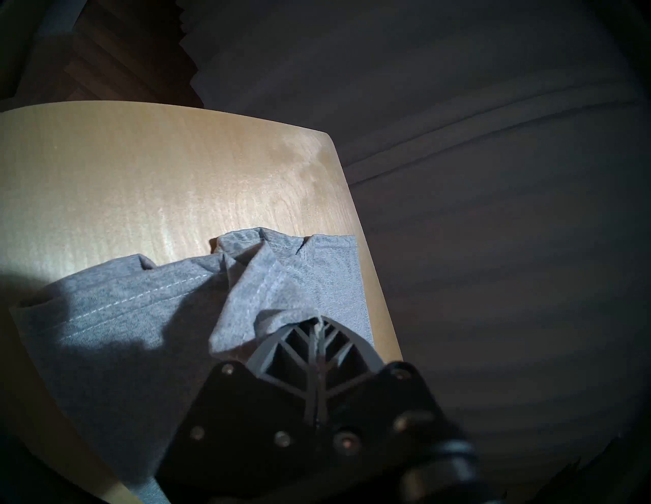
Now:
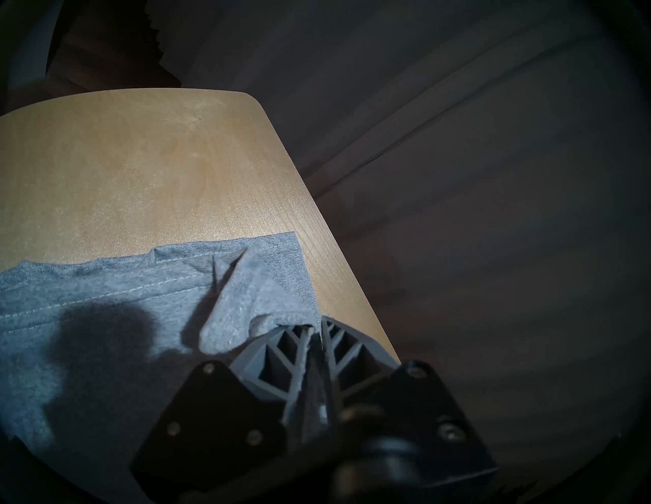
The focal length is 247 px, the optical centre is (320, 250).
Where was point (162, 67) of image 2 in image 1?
[183, 48]
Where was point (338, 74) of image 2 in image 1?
[354, 105]
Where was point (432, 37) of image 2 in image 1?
[438, 96]
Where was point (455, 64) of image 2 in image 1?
[450, 122]
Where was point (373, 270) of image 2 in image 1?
hidden
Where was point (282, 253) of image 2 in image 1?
[349, 249]
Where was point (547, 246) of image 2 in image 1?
[492, 271]
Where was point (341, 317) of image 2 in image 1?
[369, 295]
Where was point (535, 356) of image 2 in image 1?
[474, 357]
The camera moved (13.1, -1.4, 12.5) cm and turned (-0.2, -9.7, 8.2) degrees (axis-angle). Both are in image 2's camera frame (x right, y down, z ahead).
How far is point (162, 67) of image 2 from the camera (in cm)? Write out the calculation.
Match in image 1: (183, 48)
Lens distortion: too large to triangulate
Estimated depth ≈ 103.6 cm
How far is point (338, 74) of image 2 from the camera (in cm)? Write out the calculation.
Match in image 1: (354, 105)
Lens distortion: too large to triangulate
Estimated depth ≈ 67.3 cm
